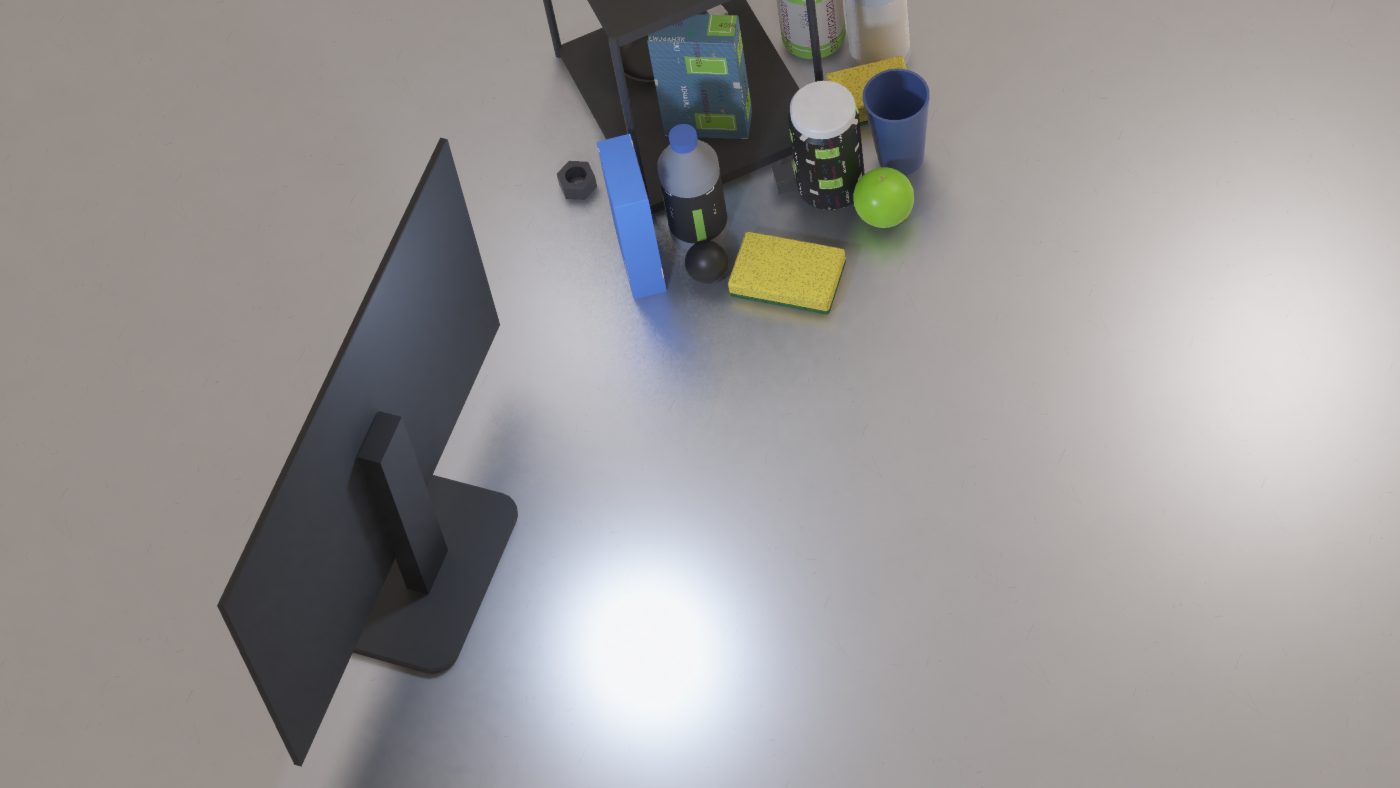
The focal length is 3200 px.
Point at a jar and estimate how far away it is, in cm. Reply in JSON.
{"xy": [826, 144], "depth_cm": 345.7}
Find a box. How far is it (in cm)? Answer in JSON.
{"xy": [631, 216], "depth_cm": 340.1}
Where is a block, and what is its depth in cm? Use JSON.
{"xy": [784, 178], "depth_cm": 356.8}
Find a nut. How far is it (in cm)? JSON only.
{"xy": [574, 172], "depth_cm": 361.9}
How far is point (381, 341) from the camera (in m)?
3.12
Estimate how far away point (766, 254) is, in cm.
351.5
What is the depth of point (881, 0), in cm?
354.2
